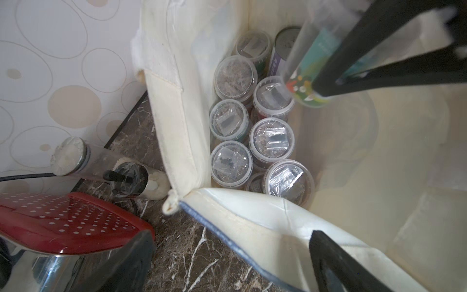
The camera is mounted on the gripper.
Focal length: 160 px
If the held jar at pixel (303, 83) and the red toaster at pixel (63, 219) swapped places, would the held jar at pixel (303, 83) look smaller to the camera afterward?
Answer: yes
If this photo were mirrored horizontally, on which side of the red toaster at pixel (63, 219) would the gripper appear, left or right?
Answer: left
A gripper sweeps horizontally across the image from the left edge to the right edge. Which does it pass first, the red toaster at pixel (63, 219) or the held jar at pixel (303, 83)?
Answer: the red toaster
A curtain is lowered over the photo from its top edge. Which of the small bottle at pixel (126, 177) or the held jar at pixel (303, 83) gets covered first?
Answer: the held jar
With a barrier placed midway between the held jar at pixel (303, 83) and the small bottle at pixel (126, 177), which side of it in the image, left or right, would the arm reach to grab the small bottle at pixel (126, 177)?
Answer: left
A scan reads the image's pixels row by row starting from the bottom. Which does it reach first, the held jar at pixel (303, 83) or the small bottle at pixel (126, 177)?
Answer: the small bottle
